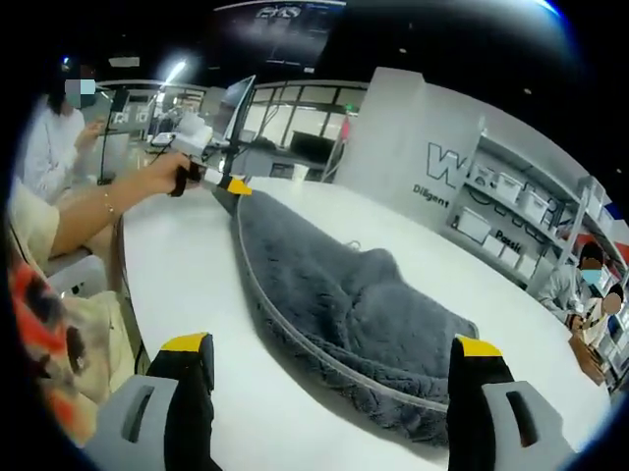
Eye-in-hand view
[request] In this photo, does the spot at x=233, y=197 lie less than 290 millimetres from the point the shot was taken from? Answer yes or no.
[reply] no
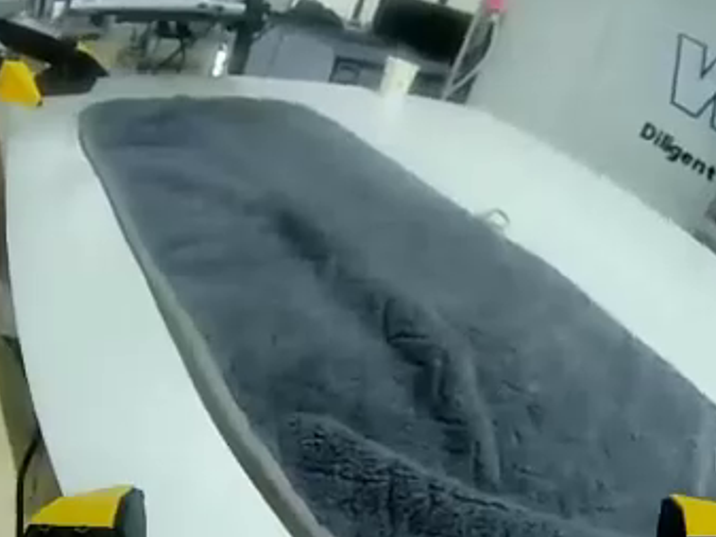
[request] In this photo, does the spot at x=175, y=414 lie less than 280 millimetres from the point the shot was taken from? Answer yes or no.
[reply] yes
